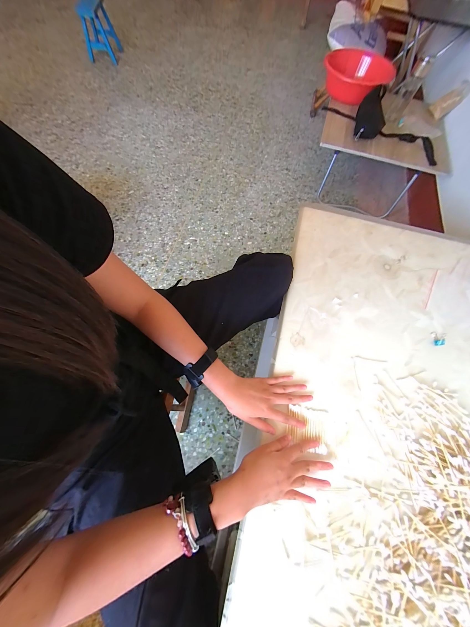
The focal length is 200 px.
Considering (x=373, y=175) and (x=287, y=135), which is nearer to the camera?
(x=373, y=175)

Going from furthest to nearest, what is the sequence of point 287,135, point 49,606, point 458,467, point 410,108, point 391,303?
1. point 287,135
2. point 410,108
3. point 391,303
4. point 458,467
5. point 49,606

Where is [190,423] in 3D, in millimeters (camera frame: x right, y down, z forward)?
(-159, 395, 717)

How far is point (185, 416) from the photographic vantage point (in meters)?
0.706

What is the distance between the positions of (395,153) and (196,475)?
1.453 m

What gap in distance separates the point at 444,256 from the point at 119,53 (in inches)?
102.72

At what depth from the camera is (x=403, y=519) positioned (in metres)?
0.325

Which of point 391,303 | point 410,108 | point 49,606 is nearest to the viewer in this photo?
point 49,606

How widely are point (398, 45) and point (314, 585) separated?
2.733 m

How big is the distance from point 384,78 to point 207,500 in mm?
1950

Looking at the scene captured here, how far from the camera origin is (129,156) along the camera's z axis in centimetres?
118.2

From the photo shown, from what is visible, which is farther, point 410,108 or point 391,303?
point 410,108

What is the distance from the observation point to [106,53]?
1471 mm

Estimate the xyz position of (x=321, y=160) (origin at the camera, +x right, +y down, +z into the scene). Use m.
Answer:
(0.553, -0.980, 1.282)

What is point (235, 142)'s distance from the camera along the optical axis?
131.1cm

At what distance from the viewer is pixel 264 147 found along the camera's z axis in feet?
4.357

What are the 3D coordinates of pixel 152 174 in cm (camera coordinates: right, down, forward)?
(-46.6, -78.6, 113.5)

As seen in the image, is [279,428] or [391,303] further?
[391,303]

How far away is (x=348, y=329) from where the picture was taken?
0.437m

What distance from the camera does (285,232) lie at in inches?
40.94

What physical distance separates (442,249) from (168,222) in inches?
41.24

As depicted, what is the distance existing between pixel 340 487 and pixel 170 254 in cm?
96.1

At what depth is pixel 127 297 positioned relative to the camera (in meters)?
0.290
